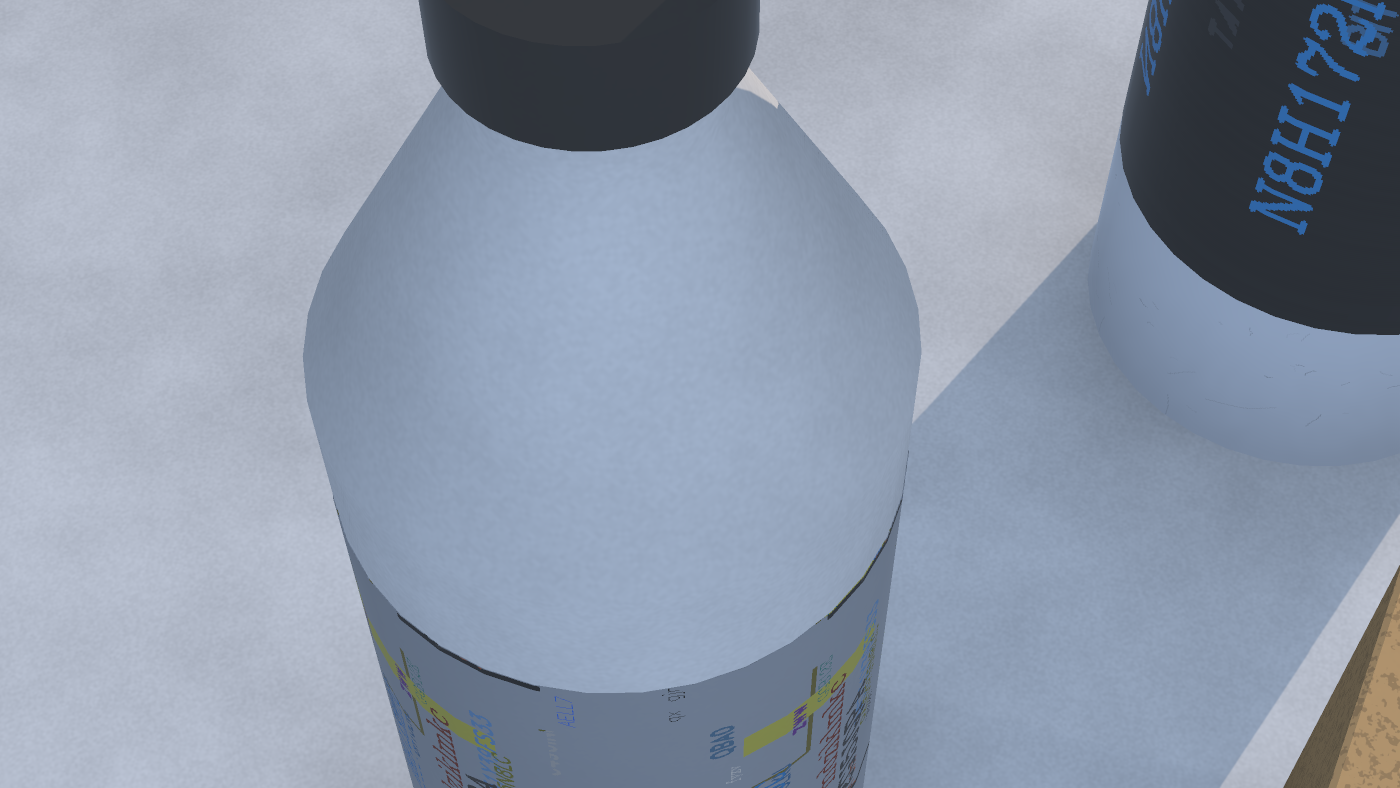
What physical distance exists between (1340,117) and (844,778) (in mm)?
121

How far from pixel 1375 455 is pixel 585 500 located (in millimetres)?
219

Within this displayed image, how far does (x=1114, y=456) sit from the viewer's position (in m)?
0.388

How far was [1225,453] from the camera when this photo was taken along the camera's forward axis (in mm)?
388

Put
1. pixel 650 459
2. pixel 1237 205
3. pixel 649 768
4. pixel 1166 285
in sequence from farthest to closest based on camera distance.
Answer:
pixel 1166 285 > pixel 1237 205 > pixel 649 768 > pixel 650 459

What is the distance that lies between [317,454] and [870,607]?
165 mm

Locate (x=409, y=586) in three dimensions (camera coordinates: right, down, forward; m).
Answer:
(-0.030, 0.020, 0.228)

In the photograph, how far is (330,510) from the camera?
1.256 ft

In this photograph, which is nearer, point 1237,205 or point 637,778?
point 637,778

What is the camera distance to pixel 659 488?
209mm

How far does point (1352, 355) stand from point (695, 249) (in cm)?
19.3

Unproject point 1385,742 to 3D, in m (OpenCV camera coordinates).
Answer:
(0.086, 0.044, 0.273)

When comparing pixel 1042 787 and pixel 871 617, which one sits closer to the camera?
pixel 871 617

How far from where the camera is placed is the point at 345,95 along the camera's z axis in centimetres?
43.8

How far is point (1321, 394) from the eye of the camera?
0.369 metres

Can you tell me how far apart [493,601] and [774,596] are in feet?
0.095

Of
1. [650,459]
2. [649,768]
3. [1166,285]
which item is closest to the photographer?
[650,459]

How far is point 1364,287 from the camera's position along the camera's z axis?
34.4 cm

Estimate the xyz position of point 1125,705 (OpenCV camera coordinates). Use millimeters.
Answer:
(71, 52, 361)

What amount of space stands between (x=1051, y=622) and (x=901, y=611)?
2.5 cm

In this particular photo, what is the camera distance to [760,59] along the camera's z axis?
1.452 ft

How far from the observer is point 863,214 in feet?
0.752

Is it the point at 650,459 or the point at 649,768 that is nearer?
the point at 650,459
